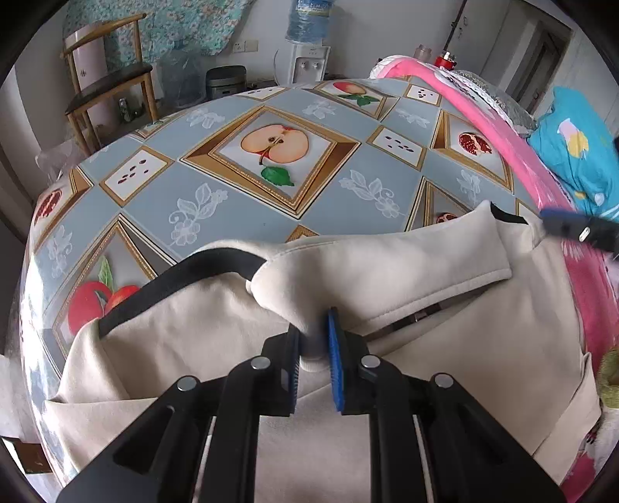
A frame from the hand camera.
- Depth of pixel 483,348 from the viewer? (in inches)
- 4.6 in
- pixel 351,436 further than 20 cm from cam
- no
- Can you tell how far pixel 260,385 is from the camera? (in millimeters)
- 69 mm
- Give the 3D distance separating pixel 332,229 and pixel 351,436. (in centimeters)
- 13.5 cm
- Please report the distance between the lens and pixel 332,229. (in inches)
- 6.7 in
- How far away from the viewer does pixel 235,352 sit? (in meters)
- 0.115 m
